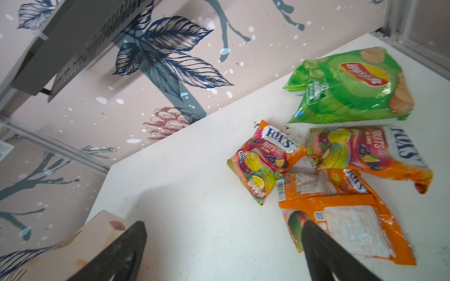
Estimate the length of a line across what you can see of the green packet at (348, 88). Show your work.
Physical size ≈ 13.2 cm
Edge pixels: (347, 52), (350, 121)
Size in the image = √((350 - 347)² + (121 - 52)²) = 69 px
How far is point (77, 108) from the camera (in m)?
0.58
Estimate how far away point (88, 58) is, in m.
0.30
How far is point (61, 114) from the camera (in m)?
0.59
